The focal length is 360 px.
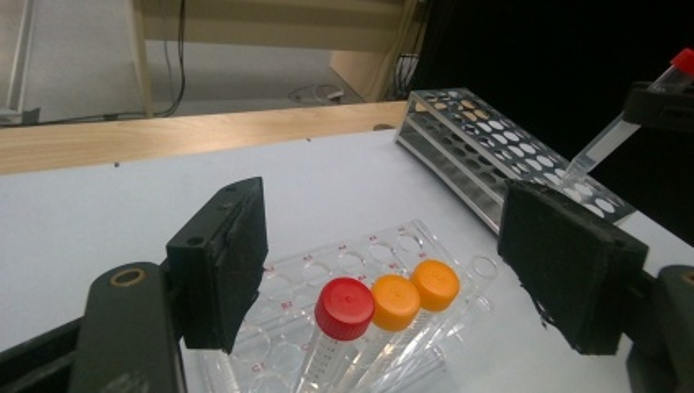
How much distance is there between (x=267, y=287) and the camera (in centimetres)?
19.0

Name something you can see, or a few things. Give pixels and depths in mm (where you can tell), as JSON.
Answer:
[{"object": "red-capped tube", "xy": [344, 305], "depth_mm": 126}, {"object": "metal rack", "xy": [482, 143], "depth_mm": 378}, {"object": "clear rack", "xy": [369, 249]}]

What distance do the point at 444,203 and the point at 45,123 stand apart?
1.598 meters

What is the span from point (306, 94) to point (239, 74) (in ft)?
1.331

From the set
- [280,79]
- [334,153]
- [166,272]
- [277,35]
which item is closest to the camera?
[166,272]

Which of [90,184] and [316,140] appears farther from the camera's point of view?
[316,140]

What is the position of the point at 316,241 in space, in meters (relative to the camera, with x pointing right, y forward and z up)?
(-0.027, 0.314, -0.039)

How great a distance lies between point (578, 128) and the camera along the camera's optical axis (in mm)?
1035

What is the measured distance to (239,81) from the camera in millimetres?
2011

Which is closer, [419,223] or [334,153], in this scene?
[419,223]

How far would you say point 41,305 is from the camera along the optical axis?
22.0 centimetres

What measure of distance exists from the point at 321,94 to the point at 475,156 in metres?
1.854

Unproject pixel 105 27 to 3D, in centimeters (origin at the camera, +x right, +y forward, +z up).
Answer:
(-141.6, 206.7, 99.6)

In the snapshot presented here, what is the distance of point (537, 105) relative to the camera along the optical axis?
44.99 inches

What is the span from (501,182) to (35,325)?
39.3 centimetres

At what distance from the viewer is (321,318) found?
12.6cm

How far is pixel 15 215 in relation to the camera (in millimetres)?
260

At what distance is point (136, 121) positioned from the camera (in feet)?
1.339
